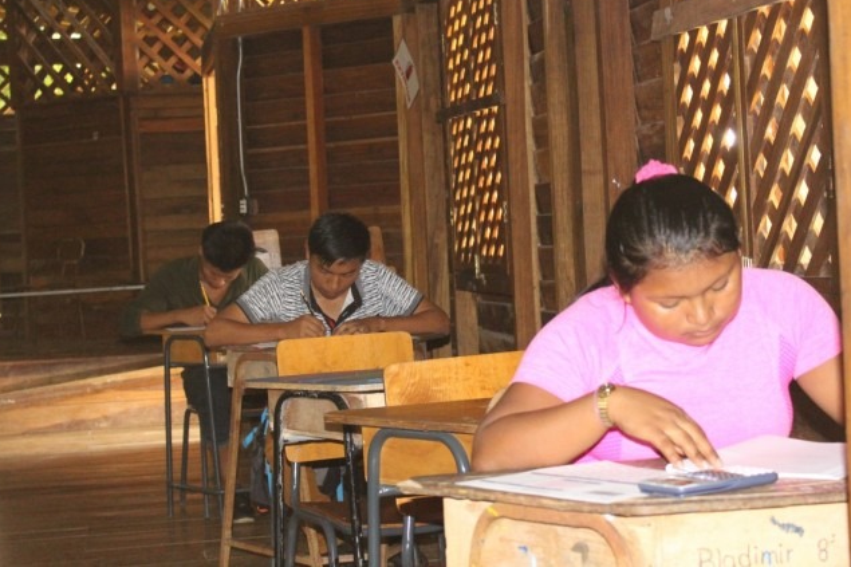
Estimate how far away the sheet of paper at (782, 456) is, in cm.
173.4
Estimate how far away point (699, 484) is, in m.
1.517
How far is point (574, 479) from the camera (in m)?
1.595
